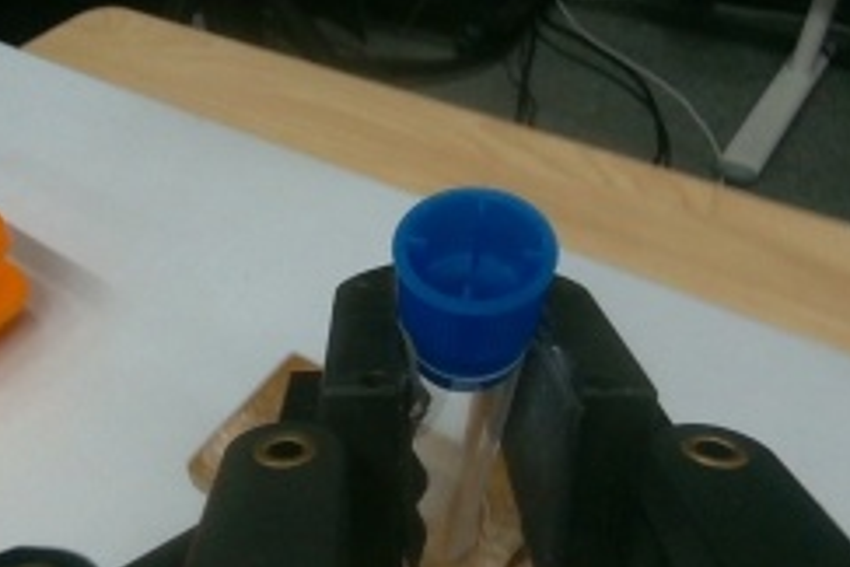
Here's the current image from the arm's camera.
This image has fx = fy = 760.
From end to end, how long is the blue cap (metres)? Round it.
I'd say 0.02 metres.
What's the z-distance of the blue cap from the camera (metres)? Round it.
Maybe 0.08 metres.
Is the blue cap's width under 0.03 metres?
Yes
